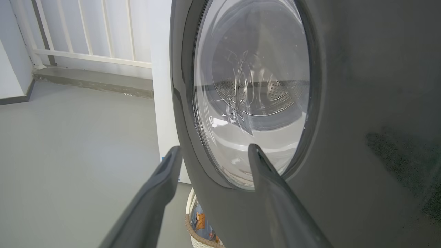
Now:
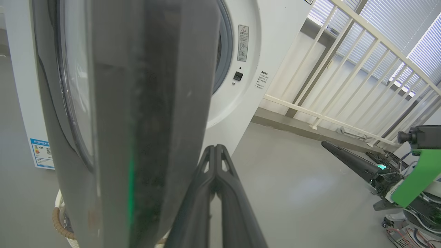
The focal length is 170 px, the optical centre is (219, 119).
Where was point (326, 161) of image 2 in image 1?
out of view
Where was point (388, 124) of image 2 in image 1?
out of view
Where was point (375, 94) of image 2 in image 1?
out of view
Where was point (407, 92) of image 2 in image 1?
out of view
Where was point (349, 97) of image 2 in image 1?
out of view
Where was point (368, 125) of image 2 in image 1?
out of view
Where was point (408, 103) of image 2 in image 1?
out of view
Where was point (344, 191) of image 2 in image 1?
out of view
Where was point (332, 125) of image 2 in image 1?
out of view
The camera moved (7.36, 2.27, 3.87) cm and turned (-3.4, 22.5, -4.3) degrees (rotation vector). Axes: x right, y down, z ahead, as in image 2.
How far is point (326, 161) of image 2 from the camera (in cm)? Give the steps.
In image 1: out of view, so can't triangulate
Depth ≈ 130.0 cm
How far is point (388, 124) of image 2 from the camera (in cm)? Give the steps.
In image 1: out of view, so can't triangulate
Depth ≈ 174.3 cm
